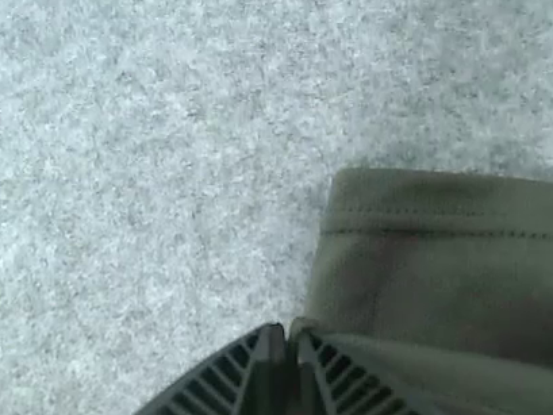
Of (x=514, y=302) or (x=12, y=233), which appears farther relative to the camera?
(x=12, y=233)

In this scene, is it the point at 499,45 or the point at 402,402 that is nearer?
the point at 402,402

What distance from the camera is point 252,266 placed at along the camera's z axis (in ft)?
0.635

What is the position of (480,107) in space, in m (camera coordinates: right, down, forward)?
(0.063, -0.031, 0.187)

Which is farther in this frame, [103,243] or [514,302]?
[103,243]

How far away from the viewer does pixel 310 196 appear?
0.194 m

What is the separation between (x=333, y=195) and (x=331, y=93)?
1.47 inches

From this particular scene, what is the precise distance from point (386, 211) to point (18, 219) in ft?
0.429

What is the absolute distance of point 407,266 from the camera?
0.167 meters

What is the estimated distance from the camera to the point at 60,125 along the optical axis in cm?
22.6

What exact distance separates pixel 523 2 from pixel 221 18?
0.331ft

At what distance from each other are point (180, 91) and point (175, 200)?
0.128 feet

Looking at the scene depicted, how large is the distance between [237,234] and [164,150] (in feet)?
0.133

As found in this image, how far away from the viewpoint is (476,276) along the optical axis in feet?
0.527

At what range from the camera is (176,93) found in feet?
0.711

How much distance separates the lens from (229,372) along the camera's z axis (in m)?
0.117

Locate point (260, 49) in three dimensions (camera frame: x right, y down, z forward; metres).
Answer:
(-0.005, -0.054, 0.212)

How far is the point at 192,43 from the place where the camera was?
0.721 feet

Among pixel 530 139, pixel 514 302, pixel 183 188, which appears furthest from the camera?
pixel 183 188

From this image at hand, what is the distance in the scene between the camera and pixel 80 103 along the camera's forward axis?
8.90 inches

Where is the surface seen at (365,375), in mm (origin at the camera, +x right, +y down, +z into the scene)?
(16, 31, 109)

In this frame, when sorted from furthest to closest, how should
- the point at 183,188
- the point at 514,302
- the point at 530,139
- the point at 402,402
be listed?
the point at 183,188 > the point at 530,139 > the point at 514,302 > the point at 402,402

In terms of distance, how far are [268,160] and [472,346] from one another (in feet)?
0.287
